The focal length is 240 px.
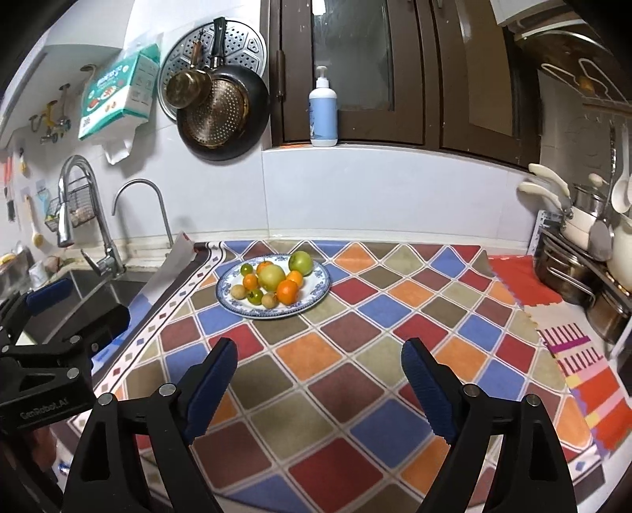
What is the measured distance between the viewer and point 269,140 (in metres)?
0.50

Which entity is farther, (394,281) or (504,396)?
(394,281)

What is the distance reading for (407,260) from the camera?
51.6 cm

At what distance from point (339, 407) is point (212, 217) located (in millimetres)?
517

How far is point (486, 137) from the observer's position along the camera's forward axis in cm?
44.6

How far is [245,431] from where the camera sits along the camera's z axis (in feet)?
0.70

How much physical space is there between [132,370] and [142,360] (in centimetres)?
2.5

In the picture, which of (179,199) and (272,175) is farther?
(179,199)

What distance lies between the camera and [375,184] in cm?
49.1

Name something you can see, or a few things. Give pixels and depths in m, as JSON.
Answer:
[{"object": "sink", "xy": [115, 290], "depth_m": 0.498}, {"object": "fruit plate", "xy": [322, 290], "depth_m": 0.426}, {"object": "checked cloth", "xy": [356, 355], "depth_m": 0.312}]

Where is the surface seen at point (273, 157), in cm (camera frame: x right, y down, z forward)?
(-10.0, -24.5, 47.7)

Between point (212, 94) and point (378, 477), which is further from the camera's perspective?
point (212, 94)

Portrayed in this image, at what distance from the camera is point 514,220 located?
19.03 inches

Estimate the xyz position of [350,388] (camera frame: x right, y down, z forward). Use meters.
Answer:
(0.037, 0.140, 0.268)

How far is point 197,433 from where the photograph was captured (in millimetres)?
61

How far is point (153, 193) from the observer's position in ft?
1.74

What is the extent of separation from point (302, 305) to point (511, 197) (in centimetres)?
57.4

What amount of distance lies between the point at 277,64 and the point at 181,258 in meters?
0.52
